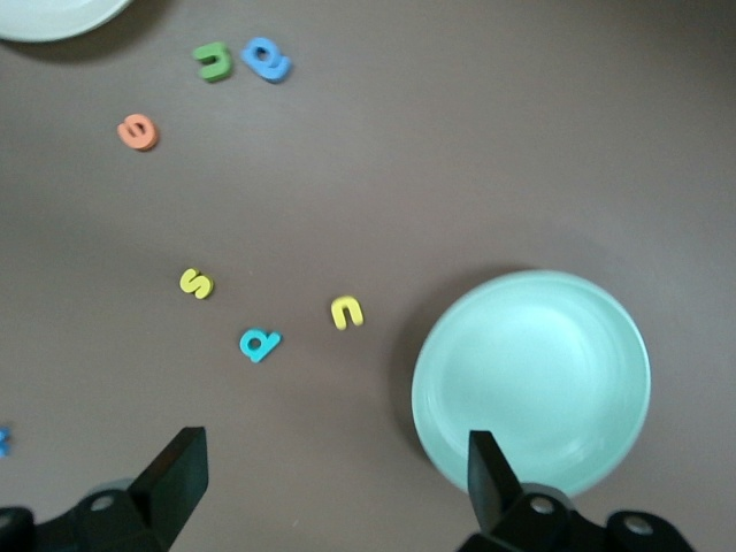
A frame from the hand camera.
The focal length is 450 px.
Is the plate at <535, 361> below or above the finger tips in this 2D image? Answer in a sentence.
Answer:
In the 2D image, the plate at <535, 361> is above the finger tips.
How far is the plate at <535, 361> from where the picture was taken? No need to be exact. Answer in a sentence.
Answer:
Looking through the camera, the plate at <535, 361> is about 38 cm away.
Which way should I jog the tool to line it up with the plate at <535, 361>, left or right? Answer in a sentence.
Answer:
Relative to the gripper, the plate at <535, 361> is on the right.
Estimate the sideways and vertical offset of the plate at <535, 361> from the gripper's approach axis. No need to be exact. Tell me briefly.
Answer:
Move 15 cm to the right and 4 cm down.
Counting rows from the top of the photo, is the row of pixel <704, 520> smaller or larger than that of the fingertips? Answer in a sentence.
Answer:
The row number is larger for pixel <704, 520>.
